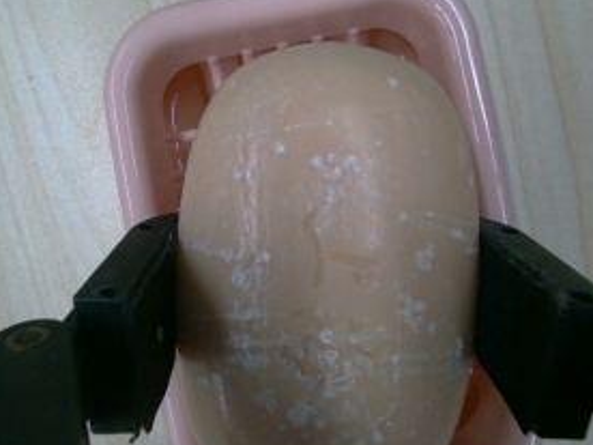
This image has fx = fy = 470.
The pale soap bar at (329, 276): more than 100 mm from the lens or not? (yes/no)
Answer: No.
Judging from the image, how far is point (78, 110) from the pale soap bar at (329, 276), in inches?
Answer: 4.0 in.
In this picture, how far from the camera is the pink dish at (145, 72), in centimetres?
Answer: 10.2 cm.
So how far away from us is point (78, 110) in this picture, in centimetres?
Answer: 13.5 cm.
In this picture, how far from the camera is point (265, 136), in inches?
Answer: 3.0 in.
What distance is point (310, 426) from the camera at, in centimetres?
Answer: 7.6 cm.
